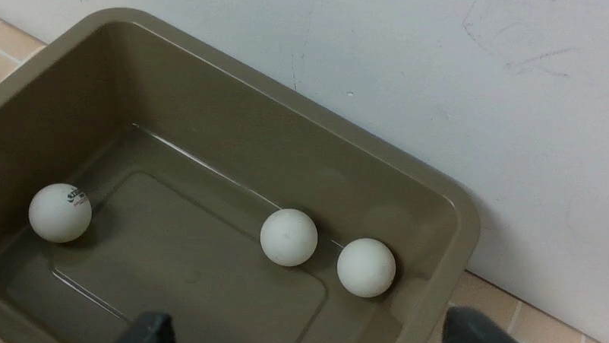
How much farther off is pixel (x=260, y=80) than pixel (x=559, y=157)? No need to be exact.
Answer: About 67 millimeters.
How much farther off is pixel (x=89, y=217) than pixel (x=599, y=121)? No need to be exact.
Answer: About 114 millimeters.
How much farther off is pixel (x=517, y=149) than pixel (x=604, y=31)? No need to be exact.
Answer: About 81 millimeters.
